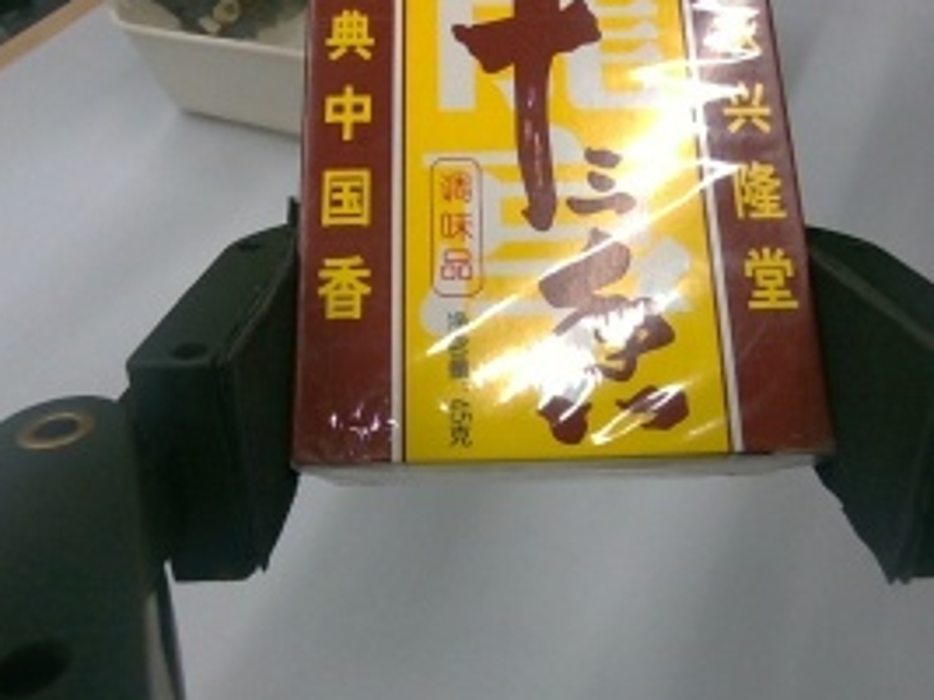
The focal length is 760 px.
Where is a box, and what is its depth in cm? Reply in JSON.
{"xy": [561, 309], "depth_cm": 7.8}
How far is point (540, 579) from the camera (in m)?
0.189
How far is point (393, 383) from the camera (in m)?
0.076
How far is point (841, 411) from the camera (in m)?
0.076
